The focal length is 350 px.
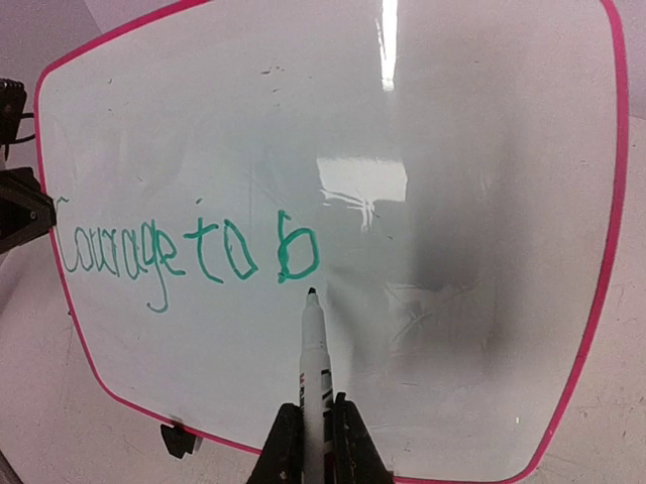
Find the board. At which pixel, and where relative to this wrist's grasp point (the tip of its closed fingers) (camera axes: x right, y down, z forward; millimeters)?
(474, 121), offset (58, -97, 23)

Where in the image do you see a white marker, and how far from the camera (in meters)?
[314, 353], 0.108 meters

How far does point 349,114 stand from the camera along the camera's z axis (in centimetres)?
13.1

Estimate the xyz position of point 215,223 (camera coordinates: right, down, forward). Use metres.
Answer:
(-0.049, -0.010, 0.165)

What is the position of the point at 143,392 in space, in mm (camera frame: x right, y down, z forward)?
(-136, 118, 235)

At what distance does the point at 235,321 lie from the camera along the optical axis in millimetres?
180

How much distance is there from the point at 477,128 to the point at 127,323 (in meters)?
0.235

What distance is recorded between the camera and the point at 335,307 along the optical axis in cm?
15.9

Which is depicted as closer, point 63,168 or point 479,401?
point 479,401

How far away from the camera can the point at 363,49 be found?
0.121 m

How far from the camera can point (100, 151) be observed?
0.579 ft

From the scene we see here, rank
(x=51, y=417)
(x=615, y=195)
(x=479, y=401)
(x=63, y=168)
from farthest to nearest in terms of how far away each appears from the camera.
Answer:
(x=51, y=417) → (x=63, y=168) → (x=479, y=401) → (x=615, y=195)

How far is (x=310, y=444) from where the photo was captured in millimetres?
75

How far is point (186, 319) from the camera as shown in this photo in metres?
0.191

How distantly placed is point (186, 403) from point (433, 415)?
16.8 cm

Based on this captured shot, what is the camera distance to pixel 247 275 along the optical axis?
0.552 ft

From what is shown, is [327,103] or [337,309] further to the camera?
[337,309]

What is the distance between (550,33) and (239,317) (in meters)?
0.195

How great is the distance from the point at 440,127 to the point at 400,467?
0.634 ft
